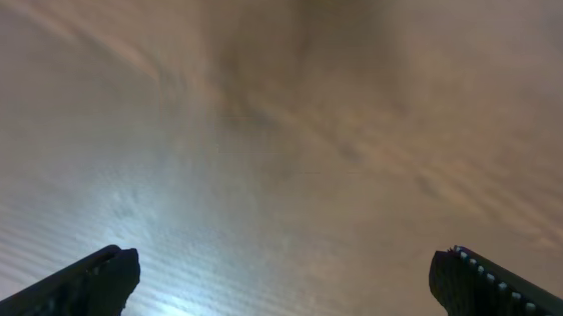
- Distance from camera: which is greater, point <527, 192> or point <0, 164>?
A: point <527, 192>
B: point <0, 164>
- A
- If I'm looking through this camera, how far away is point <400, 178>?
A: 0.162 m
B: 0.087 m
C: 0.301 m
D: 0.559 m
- C
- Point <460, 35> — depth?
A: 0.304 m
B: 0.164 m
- A
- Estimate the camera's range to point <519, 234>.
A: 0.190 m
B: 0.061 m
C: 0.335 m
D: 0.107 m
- C
